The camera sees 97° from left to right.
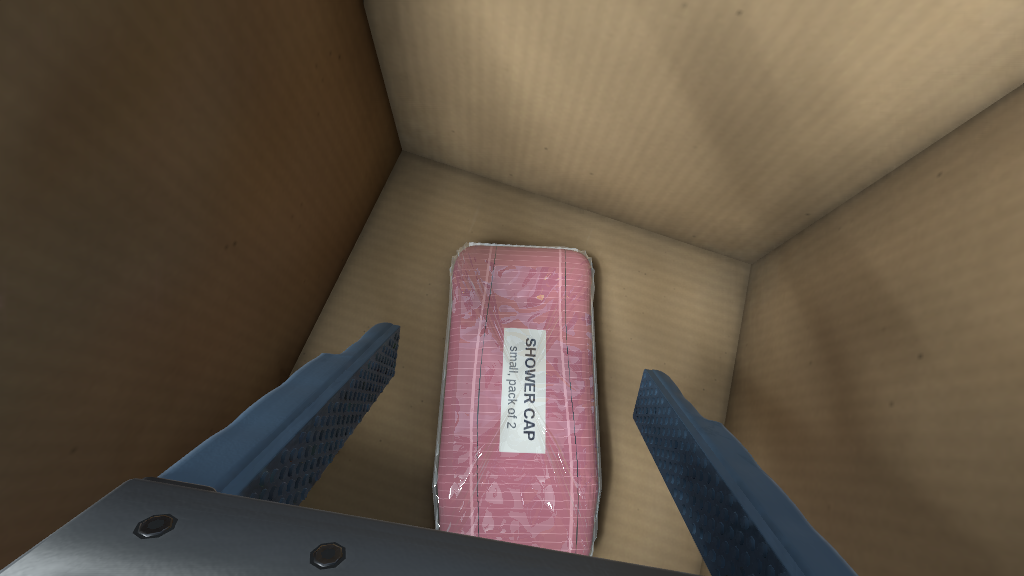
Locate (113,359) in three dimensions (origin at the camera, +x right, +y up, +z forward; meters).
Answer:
(-0.135, -0.024, 0.154)

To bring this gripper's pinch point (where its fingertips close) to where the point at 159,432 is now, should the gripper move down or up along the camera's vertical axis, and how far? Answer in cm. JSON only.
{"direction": "down", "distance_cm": 2.2}

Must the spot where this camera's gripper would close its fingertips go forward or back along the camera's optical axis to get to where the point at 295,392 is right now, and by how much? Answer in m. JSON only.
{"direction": "back", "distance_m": 0.078}

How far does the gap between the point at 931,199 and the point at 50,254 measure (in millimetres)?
308

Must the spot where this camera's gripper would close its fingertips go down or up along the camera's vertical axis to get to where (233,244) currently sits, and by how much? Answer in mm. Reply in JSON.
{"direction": "up", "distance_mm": 56}

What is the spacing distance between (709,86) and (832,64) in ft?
0.152

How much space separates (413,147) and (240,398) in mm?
201

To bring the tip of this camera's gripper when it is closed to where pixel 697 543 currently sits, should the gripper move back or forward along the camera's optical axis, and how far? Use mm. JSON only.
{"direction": "back", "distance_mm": 75}

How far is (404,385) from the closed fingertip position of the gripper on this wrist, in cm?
11.2

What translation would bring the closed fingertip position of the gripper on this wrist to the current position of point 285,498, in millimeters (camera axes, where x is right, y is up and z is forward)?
(-57, -13, -96)

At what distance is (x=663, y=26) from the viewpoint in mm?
191

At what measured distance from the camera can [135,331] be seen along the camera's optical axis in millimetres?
159

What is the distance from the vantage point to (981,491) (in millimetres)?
135

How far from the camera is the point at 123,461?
6.83 inches

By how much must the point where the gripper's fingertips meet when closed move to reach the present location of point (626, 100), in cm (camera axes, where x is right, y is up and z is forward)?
(5.6, 13.3, 2.8)

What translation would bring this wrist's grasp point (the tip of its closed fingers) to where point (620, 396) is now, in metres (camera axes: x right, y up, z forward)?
(0.068, -0.033, 0.091)

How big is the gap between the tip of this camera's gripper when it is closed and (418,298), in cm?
12.6

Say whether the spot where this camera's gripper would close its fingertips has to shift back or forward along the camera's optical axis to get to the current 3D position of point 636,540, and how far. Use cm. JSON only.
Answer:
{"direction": "forward", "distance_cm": 6.4}

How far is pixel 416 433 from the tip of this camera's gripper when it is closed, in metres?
0.110

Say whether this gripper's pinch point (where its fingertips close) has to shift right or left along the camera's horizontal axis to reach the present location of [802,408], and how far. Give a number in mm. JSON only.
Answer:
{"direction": "right", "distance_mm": 141}
